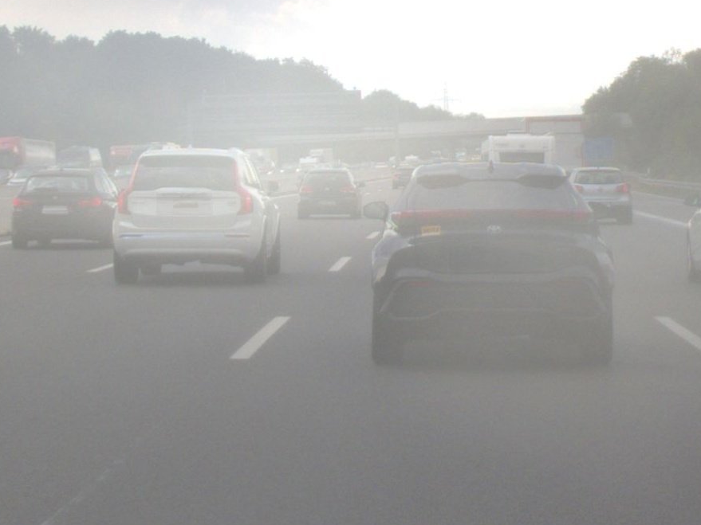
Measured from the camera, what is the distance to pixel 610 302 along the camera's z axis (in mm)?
18756

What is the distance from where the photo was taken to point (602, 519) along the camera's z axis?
11.7 metres

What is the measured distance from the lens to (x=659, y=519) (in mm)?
11361

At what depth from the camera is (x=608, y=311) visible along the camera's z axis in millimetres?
18748

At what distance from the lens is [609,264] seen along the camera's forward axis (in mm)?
18712
